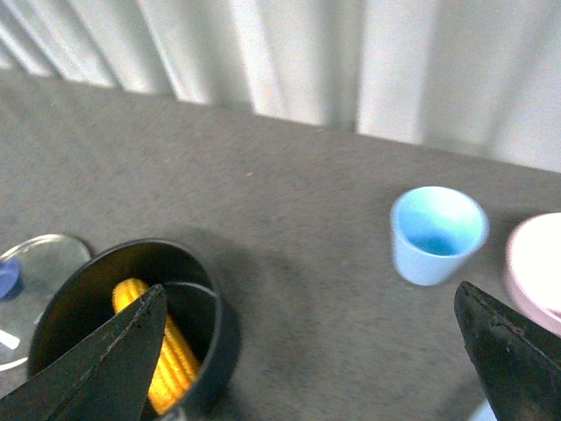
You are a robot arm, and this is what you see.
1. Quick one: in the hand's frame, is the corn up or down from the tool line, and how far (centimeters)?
down 20.1 centimeters
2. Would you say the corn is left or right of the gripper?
left
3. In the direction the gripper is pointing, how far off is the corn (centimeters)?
approx. 12.3 centimeters
